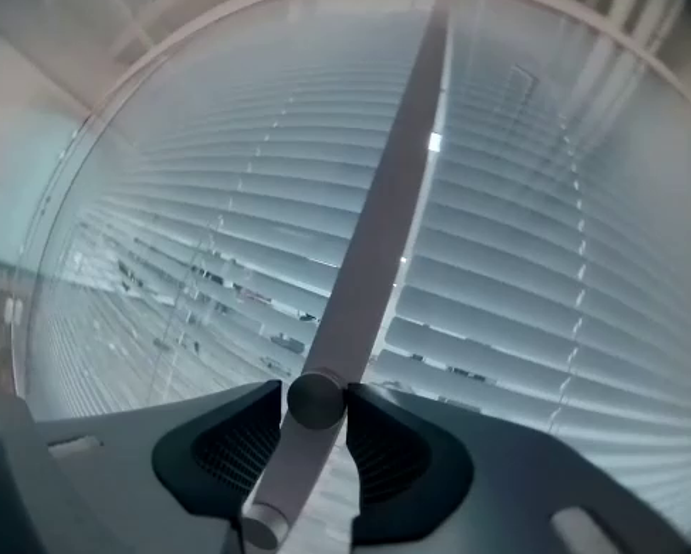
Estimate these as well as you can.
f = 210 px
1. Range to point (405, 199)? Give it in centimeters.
About 12.8 centimeters.
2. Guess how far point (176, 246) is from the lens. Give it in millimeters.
About 211 millimeters.
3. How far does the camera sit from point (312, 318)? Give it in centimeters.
About 15.9 centimeters.
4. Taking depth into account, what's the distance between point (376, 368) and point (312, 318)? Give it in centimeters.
About 5.9 centimeters.
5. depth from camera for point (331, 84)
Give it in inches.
About 9.0 inches.
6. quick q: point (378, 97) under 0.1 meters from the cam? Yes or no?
No.
